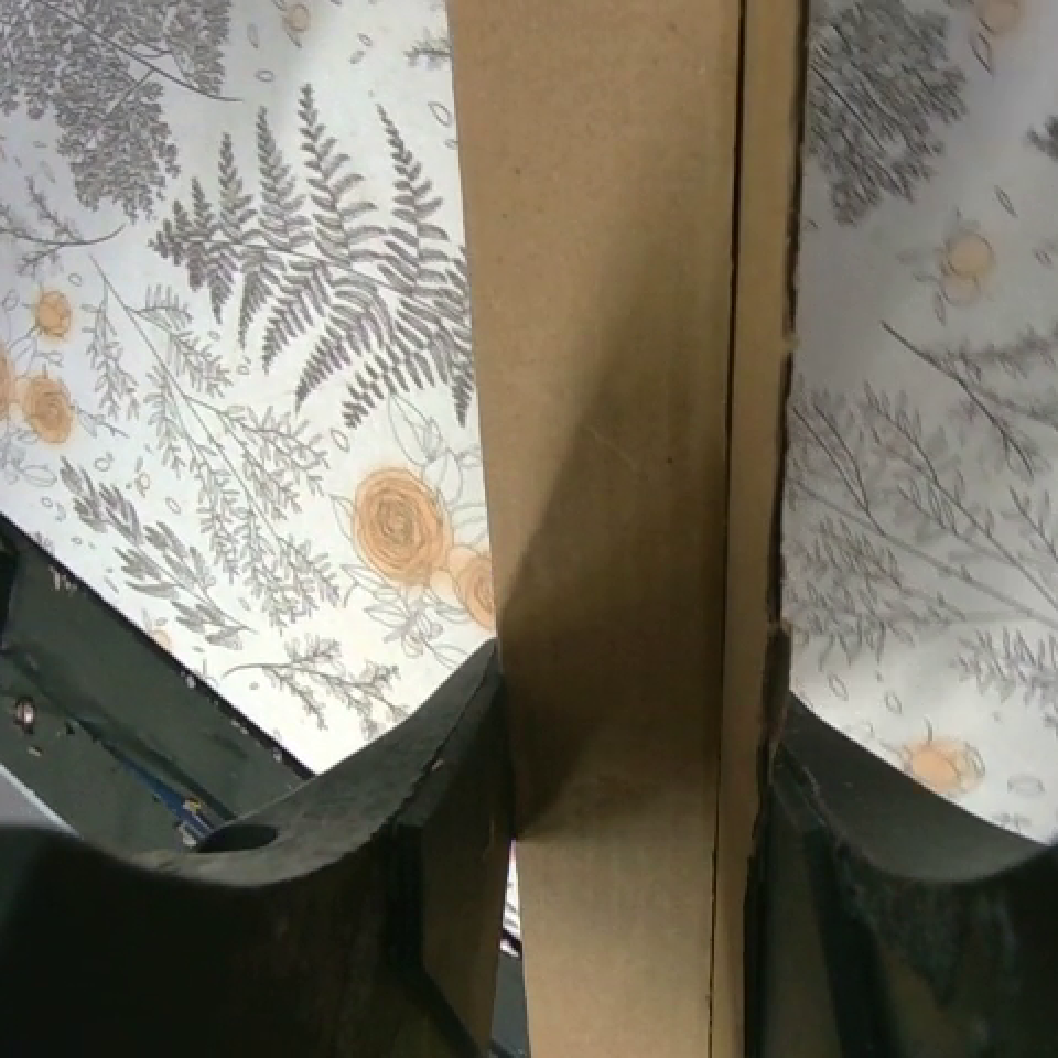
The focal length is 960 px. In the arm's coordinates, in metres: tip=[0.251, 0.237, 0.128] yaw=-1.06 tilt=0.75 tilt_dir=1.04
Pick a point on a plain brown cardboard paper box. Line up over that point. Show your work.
Plain brown cardboard paper box: pixel (629, 100)
Where the gripper would land: (816, 506)
Error right in the picture: about 0.020 m (measured in the arm's xy plane; from this camera angle, the point appears left of the landing spot)
Error up in the picture: about 0.072 m
Picture right, in the arm's axes = (cos(yaw), sin(yaw)) = (cos(-1.06), sin(-1.06)) = (0.489, -0.872)
Picture up, in the arm's axes = (-sin(yaw), cos(yaw)) = (0.872, 0.489)
Move = error right * picture right + error up * picture up = 0.020 * (0.489, -0.872) + 0.072 * (0.872, 0.489) = (0.073, 0.018) m
Goal = tip + move = (0.251, 0.237) + (0.073, 0.018) = (0.324, 0.255) m
Length of the move = sqrt(0.073^2 + 0.018^2) = 0.075 m
Lined up before the move (within 0.02 m)? 0.075 >= 0.02, so no
